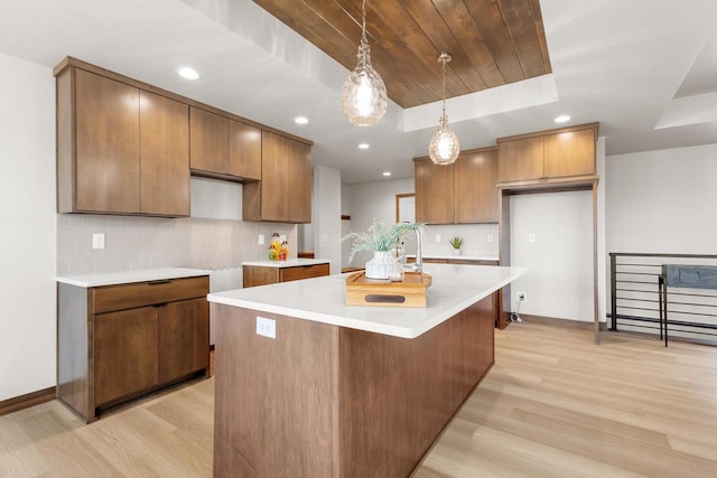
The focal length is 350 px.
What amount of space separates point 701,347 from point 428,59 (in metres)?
4.01

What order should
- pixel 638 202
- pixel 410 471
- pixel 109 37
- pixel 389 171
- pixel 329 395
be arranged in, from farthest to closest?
1. pixel 389 171
2. pixel 638 202
3. pixel 109 37
4. pixel 410 471
5. pixel 329 395

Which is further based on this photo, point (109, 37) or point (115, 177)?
point (115, 177)

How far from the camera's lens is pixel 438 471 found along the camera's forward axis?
1729 millimetres

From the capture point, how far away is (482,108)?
3436 millimetres

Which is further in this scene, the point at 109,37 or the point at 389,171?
the point at 389,171

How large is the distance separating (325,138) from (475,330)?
108 inches

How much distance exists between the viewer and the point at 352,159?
5285mm

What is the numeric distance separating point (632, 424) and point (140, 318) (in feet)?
10.6

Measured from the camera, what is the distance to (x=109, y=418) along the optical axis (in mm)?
2213

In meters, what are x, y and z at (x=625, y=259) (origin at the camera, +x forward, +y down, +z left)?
(4.73, 0.27, -3.62)

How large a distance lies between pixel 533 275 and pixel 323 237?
3095 millimetres

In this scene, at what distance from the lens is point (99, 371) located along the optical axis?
2.20 m

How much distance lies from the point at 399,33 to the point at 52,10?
2025 mm

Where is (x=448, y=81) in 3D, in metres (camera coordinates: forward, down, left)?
(3.21, -1.45, -0.83)

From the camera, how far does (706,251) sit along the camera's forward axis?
4.32 m

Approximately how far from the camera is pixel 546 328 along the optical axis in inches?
169

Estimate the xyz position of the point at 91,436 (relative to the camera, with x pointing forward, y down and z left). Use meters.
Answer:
(2.02, 1.14, 1.54)

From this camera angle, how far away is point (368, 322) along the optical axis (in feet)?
3.56

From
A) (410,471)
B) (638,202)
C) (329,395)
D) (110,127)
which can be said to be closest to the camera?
(329,395)

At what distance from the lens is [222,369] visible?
62.0 inches

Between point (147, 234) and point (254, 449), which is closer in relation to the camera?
point (254, 449)

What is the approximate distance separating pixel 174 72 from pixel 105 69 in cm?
46
